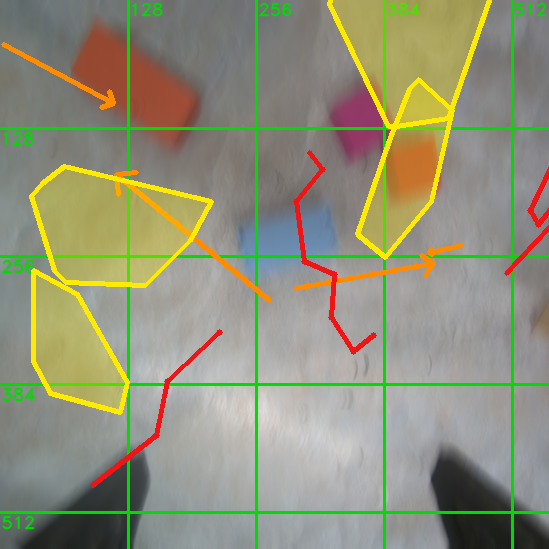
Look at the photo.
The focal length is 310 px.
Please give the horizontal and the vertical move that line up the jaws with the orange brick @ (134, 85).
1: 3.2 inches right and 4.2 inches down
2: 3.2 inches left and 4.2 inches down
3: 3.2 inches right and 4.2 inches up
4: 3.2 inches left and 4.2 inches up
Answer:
4
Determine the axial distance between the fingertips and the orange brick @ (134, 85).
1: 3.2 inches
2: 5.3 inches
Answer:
2
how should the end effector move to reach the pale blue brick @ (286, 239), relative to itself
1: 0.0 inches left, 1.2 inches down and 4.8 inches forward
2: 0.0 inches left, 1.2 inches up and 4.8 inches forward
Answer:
2
